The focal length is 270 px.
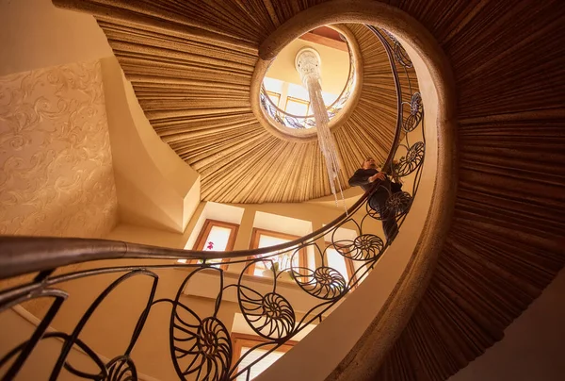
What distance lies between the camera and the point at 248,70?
122 inches

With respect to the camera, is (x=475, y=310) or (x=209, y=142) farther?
(x=209, y=142)

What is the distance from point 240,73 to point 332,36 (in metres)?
3.07

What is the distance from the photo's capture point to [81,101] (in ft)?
8.64

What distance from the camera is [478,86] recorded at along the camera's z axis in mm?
1549

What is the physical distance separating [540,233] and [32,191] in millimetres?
3795

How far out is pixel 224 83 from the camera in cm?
322

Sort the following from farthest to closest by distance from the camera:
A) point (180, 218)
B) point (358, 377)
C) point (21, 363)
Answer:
point (180, 218) → point (358, 377) → point (21, 363)

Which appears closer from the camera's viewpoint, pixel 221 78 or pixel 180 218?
pixel 221 78

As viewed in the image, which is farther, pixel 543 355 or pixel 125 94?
pixel 125 94

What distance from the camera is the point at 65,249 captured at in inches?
22.6

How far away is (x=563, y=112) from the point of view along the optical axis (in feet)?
4.37

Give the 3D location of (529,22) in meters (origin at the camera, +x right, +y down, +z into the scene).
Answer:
(1.24, -0.84, 1.33)

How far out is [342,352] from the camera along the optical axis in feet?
4.91

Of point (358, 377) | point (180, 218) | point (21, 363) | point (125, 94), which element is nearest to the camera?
point (21, 363)

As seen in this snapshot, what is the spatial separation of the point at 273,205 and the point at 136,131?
8.41 feet

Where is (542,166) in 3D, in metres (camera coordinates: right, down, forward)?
(1.39, -0.13, 1.42)

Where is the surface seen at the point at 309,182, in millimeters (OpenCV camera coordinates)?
(487, -145, 4812)

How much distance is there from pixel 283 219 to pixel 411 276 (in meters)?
3.24

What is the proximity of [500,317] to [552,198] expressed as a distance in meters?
0.72

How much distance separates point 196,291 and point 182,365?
0.76m

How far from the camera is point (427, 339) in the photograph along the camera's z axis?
161 centimetres

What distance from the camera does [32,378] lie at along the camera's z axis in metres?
1.36
